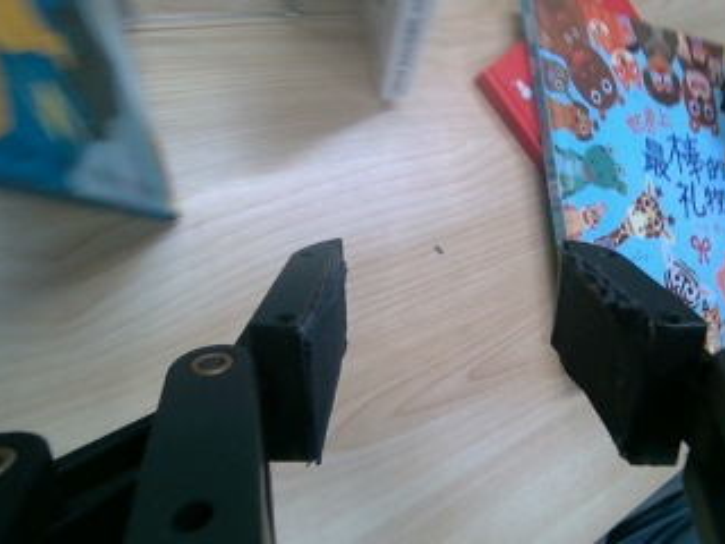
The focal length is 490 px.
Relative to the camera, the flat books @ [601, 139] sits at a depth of 31.5 cm.
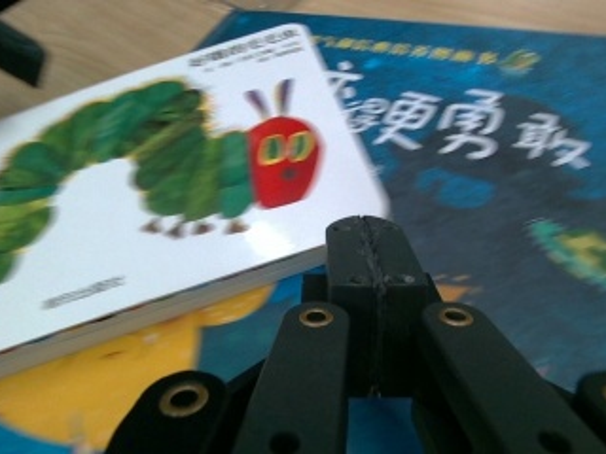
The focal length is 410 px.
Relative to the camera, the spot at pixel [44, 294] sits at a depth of 13.9 cm.
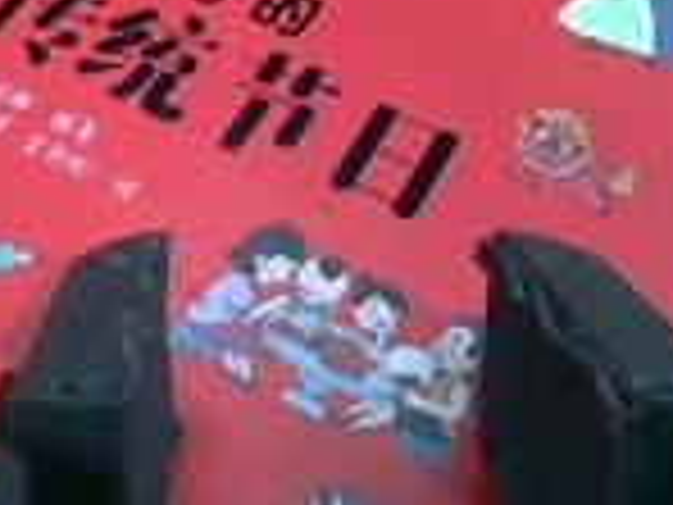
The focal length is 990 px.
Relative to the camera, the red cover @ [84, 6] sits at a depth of 14.5 cm.
